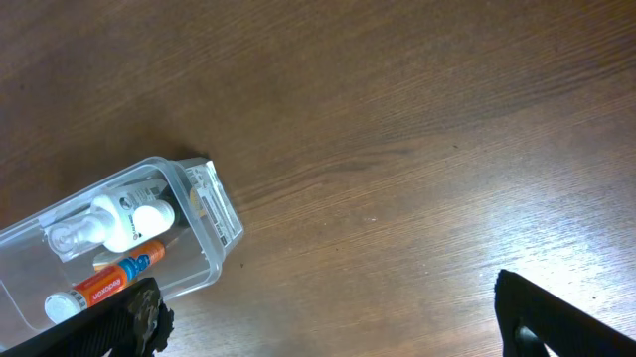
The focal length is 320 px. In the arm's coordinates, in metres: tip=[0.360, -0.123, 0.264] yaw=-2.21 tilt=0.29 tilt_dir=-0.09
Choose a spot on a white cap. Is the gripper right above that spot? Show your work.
White cap: pixel (153, 216)
Spot straight below the gripper: (354, 165)
Offset right in the image ≈ -0.170 m
Offset up in the image ≈ -0.036 m
Image right, in the arm's axes = (cos(yaw), sin(yaw)) = (cos(-2.21), sin(-2.21)) = (-0.597, -0.803)
Image up, in the arm's axes = (-sin(yaw), cos(yaw)) = (0.803, -0.597)
Move = offset right * image right + offset up * image up = -0.170 * (-0.597, -0.803) + (-0.036) * (0.803, -0.597) = (0.073, 0.158) m
New position = tip + move = (0.360, -0.123) + (0.073, 0.158) = (0.433, 0.035) m
Length of the move = sqrt(0.073^2 + 0.158^2) = 0.174 m
Lined up (within 0.02 m)? 0.174 >= 0.02, so no
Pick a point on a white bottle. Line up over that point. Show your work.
White bottle: pixel (106, 226)
Spot straight below the gripper: (354, 165)
Offset right in the image ≈ -0.224 m
Offset up in the image ≈ -0.049 m
Image right, in the arm's axes = (cos(yaw), sin(yaw)) = (cos(-2.21), sin(-2.21)) = (-0.597, -0.803)
Image up, in the arm's axes = (-sin(yaw), cos(yaw)) = (0.803, -0.597)
Move = offset right * image right + offset up * image up = -0.224 * (-0.597, -0.803) + (-0.049) * (0.803, -0.597) = (0.094, 0.209) m
New position = tip + move = (0.360, -0.123) + (0.094, 0.209) = (0.454, 0.086) m
Length of the move = sqrt(0.094^2 + 0.209^2) = 0.229 m
Lined up to begin with (within 0.02 m)? 0.229 >= 0.02, so no
